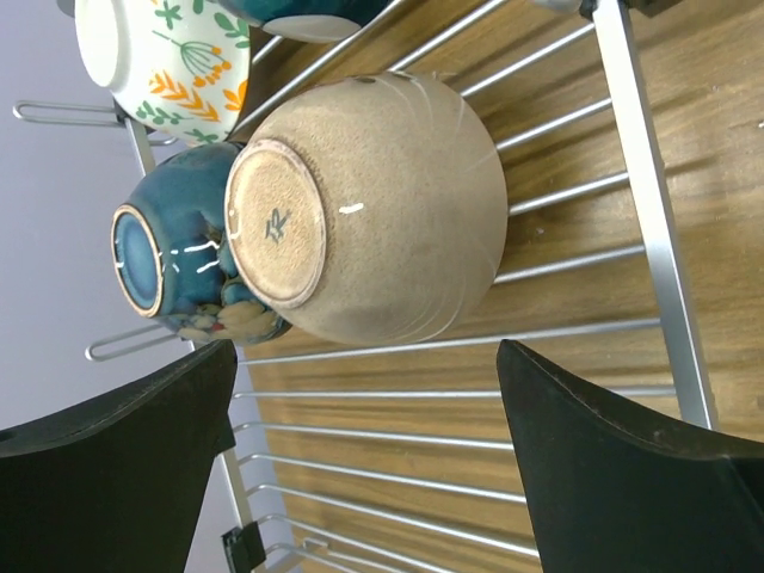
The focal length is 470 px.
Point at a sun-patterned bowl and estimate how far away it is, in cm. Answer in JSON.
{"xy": [171, 59], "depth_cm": 24.2}
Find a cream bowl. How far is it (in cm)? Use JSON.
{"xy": [367, 188], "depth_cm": 14.6}
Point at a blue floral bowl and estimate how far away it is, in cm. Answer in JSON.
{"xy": [179, 277], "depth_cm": 23.1}
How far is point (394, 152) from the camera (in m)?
0.147
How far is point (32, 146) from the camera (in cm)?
36.5
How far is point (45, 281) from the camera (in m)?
0.360
